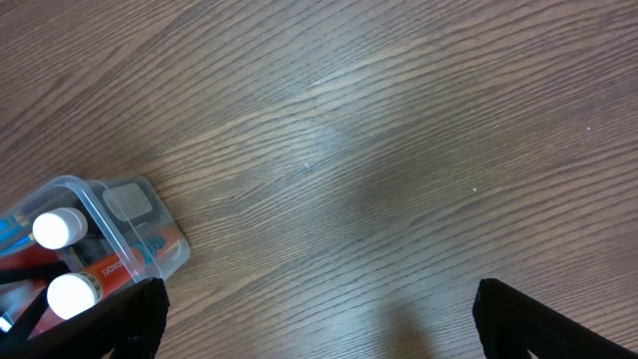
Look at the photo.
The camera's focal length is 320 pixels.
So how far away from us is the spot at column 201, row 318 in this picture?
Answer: It's 384 millimetres away.
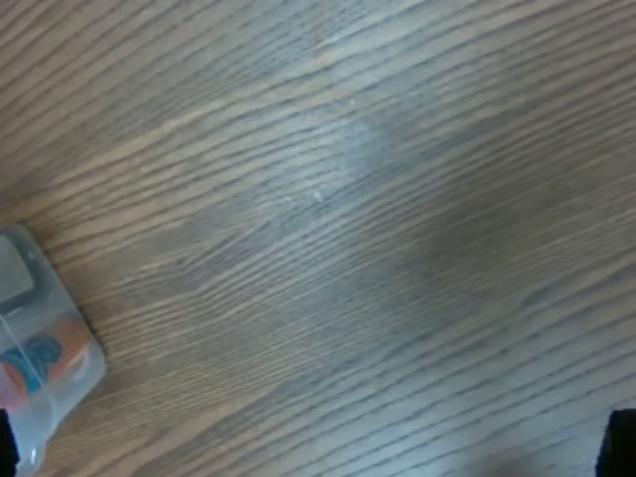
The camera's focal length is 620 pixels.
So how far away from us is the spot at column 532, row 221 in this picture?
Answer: It's 328 millimetres away.
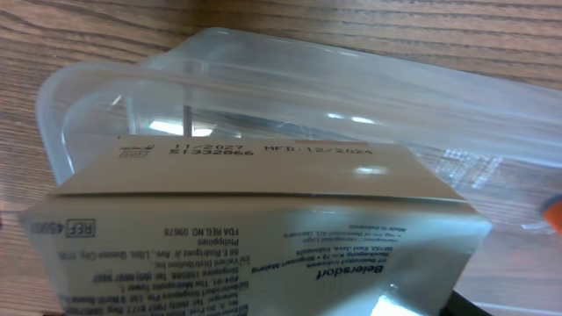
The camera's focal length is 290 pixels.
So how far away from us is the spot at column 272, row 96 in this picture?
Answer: It's 173 millimetres away.
